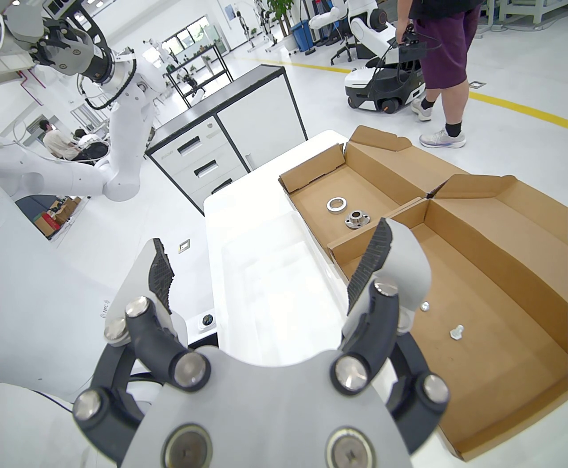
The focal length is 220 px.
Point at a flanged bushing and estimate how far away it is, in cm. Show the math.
Position in the image: (354, 220)
Opposite edges: (346, 225), (366, 214)
Apparent size = sqrt((366 - 346)^2 + (225 - 214)^2) = 23 px
Real size: about 5.5 cm
Distance from the camera = focal length * real size / apparent size = 220 * 5.5 / 23 = 52.6 cm
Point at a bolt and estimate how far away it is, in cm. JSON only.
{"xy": [457, 332], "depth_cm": 30.0}
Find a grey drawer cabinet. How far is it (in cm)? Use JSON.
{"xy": [231, 146], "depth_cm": 106.3}
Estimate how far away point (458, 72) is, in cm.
107.7
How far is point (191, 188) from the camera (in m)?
1.142
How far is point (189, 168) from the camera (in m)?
1.074
